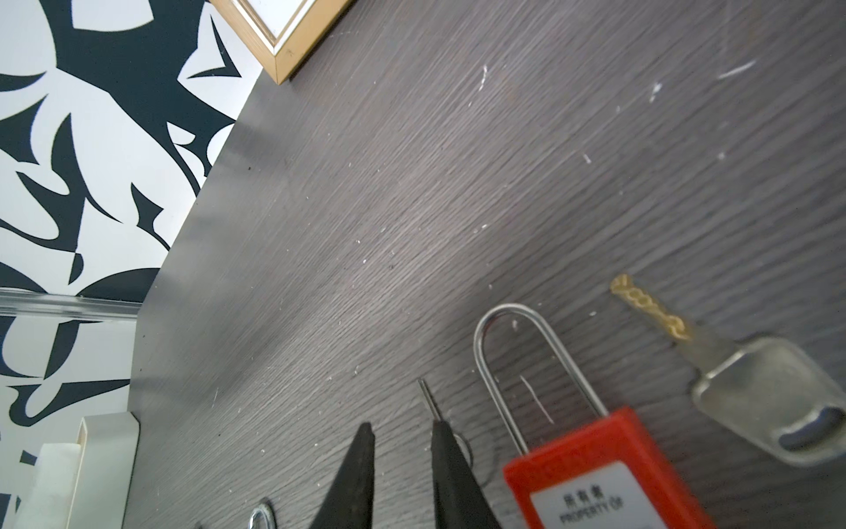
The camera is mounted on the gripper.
Question: tcp to the thin key seen at (x=421, y=382) along the approach axis, how far
Give it in centimetres. Answer in JSON.
Answer: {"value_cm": 3.9}

Question: Is the arm lined up on the thin key seen at (x=421, y=382), give or take 1 cm? Answer in JSON.
Answer: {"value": false}

Question: how far from the red padlock seen at (x=597, y=480) are the gripper tips right now
Give it in centimetres. Answer in JSON.
Answer: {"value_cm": 5.4}

